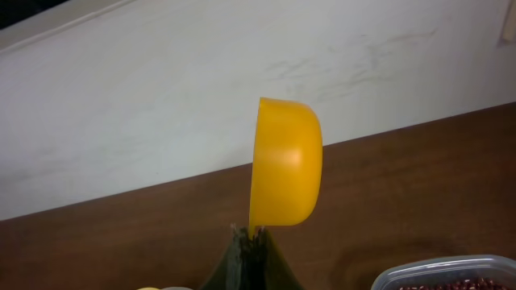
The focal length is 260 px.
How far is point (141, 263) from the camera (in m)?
0.49
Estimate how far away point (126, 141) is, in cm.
55.1
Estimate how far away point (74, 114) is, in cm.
50.7
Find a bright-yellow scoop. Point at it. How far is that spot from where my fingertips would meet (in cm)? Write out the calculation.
Where the fingertips would meet: at (255, 240), depth ~ 9.5 cm
Bright-yellow scoop: at (287, 161), depth ~ 9.0 cm
Ahead = object depth - fingertip depth = 9.0 - 9.5 = -0.5 cm
Right of the fingertips ~ 1.1 cm
Down from the fingertips ~ -2.9 cm
Straight-line distance = sqrt(ahead**2 + right**2 + down**2) = sqrt((-0.5)**2 + 1.1**2 + (-2.9)**2) = 3.1 cm
